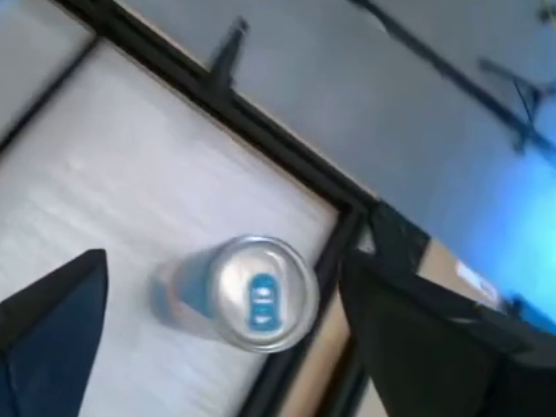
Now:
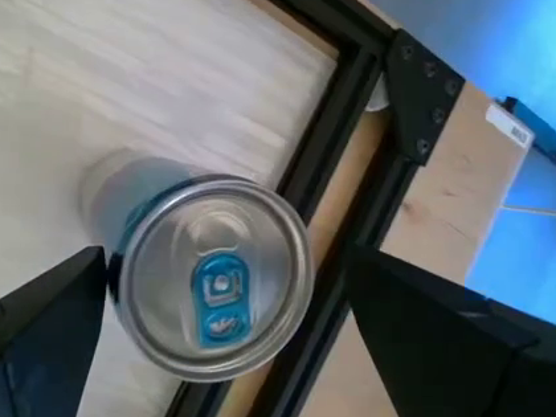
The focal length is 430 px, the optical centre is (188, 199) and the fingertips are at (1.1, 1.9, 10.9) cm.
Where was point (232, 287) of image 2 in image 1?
[268, 297]
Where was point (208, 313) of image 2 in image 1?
[254, 310]
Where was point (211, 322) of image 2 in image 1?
[256, 316]
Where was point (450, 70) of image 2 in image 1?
[418, 229]
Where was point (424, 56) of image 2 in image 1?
[398, 219]
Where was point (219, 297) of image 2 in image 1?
[260, 301]
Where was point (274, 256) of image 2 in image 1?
[293, 287]
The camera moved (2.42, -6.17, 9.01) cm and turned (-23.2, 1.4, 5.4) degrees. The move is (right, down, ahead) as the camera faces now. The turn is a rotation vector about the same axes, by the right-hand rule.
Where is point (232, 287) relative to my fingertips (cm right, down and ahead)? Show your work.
Same point in image 1: (268, 297)
Lens distortion: small
Corrected for the turn = (268, 297) rotated by (23.2, -1.4, -5.4) degrees = (257, 113)
Shift in y = 113 - 287 = -174 px
Pixels from centre = 113 - 199 = -86 px
Depth = (focal length * move down - pixels from centre * move ahead) / shift = (430 * (-6.17) - (-86) * 9.01) / (-174) = (-2653.1 - (-774.86)) / (-174) = -1878.24 / (-174) = 10.8 cm
Right of the camera = (x - centre x) * depth / focal length = (232 - 188) * 10.8 / 430 = 1.1 cm
Down from the camera = (y - centre y) * depth / focal length = (287 - 199) * 10.8 / 430 = 2.2 cm
From the fingertips = (right, down, depth) - fingertips = (1.1, 2.2, 10.8) - (1.1, 1.9, 10.9) = (0.0, 0.3, -0.1) cm
Between the fingers? yes
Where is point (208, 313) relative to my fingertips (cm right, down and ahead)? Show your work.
Same point in image 1: (254, 310)
Lens distortion: small
Corrected for the turn = (254, 310) rotated by (23.2, -1.4, -5.4) degrees = (244, 127)
Shift in y = 127 - 313 = -186 px
Pixels from centre = 127 - 199 = -72 px
Depth = (focal length * move down - pixels from centre * move ahead) / shift = (430 * (-6.17) - (-72) * 9.01) / (-186) = (-2653.1 - (-648.72)) / (-186) = -2004.38 / (-186) = 10.8 cm
Right of the camera = (x - centre x) * depth / focal length = (208 - 188) * 10.8 / 430 = 0.5 cm
Down from the camera = (y - centre y) * depth / focal length = (313 - 199) * 10.8 / 430 = 2.9 cm
From the fingertips = (right, down, depth) - fingertips = (0.5, 2.9, 10.8) - (1.1, 1.9, 10.9) = (-0.6, 1.0, -0.1) cm
Between the fingers? yes
